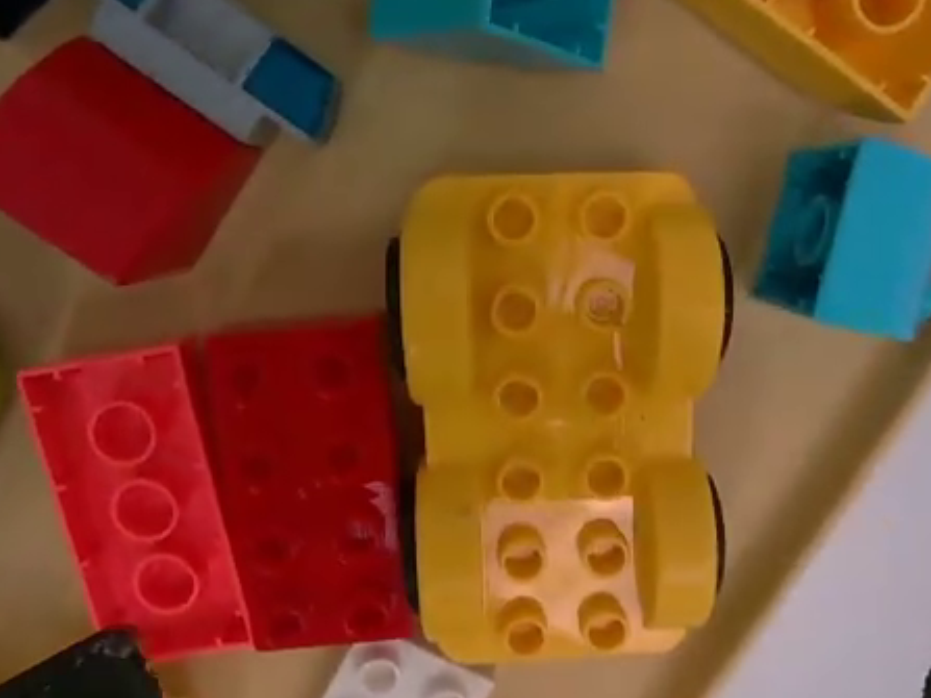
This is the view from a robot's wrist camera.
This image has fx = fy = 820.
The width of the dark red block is 3 cm.
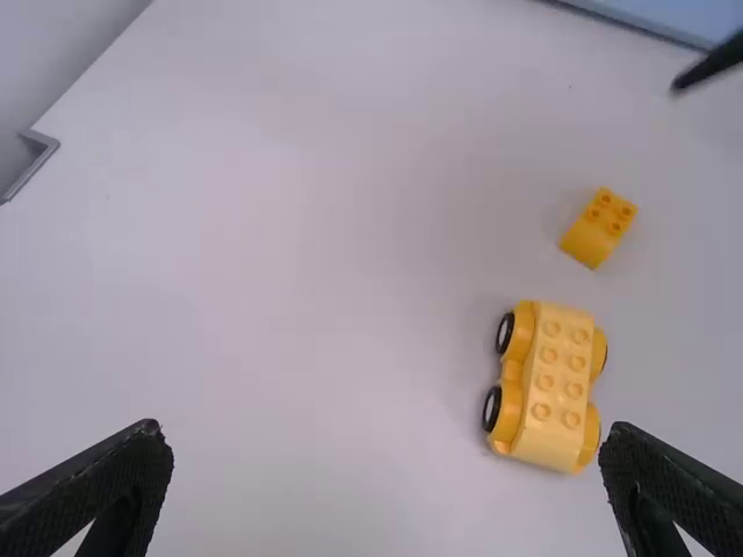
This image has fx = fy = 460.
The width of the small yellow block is 3 cm.
